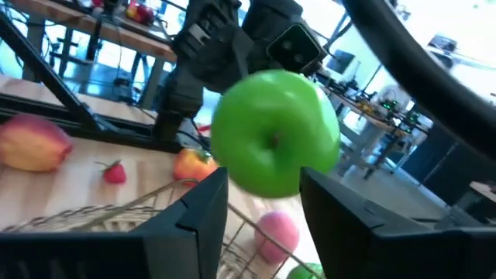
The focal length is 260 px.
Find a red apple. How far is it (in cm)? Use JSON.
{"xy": [35, 142], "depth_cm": 34.0}
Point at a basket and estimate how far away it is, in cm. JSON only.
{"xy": [97, 218], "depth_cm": 34.8}
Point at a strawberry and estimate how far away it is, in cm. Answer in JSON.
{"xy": [114, 173], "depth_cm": 41.4}
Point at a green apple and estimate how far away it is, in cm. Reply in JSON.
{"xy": [274, 132], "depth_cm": 13.7}
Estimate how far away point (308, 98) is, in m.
0.135
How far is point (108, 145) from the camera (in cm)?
49.5
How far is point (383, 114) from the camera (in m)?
3.630
